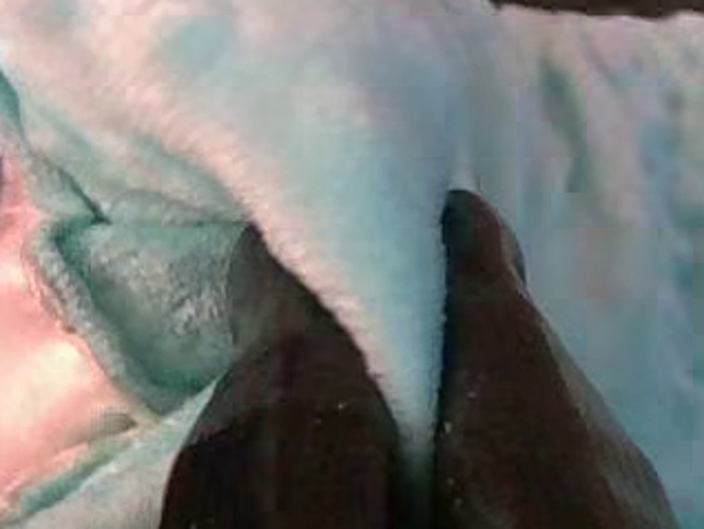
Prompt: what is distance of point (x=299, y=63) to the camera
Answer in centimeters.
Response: 8.3 cm

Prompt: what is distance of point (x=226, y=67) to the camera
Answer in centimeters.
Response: 8.5 cm

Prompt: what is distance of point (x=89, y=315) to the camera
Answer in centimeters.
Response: 10.6 cm

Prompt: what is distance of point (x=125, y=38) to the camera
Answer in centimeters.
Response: 9.3 cm

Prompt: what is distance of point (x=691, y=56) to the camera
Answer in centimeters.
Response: 17.3 cm

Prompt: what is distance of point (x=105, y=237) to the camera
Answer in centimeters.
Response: 10.7 cm

